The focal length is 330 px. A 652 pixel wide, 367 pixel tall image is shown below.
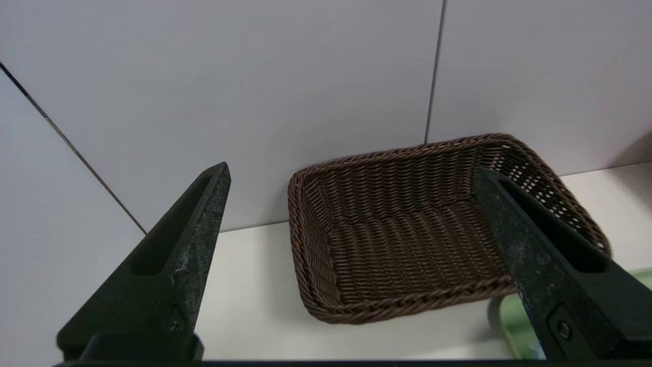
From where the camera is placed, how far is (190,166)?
1.328ft

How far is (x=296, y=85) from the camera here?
1.137ft

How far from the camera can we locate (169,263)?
7.4 centimetres

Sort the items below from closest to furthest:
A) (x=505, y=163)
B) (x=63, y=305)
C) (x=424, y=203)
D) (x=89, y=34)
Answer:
(x=89, y=34), (x=63, y=305), (x=505, y=163), (x=424, y=203)

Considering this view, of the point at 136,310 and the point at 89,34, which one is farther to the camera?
the point at 89,34

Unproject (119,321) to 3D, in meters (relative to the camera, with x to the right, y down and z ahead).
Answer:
(-0.038, 0.026, 0.061)

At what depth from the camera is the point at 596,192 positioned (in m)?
0.47

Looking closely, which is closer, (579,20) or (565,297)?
(565,297)

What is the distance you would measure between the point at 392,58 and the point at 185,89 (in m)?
0.21

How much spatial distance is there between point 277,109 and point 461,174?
0.26 meters

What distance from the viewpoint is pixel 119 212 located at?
1.416 feet

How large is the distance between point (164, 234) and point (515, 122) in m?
0.45

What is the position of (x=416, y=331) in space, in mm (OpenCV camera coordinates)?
(105, 166, 363)

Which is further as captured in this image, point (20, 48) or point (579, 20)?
point (579, 20)

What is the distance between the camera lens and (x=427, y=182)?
0.44 m

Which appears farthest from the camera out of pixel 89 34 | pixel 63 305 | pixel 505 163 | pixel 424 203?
pixel 424 203

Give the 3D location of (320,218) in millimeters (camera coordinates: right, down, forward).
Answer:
(-3, 50, 440)

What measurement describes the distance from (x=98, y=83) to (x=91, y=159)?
0.345ft

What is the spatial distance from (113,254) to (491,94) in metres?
0.50

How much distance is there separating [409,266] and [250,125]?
25.7 cm

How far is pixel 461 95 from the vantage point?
37.9 cm

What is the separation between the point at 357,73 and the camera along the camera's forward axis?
0.34 metres

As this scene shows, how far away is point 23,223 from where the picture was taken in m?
0.29
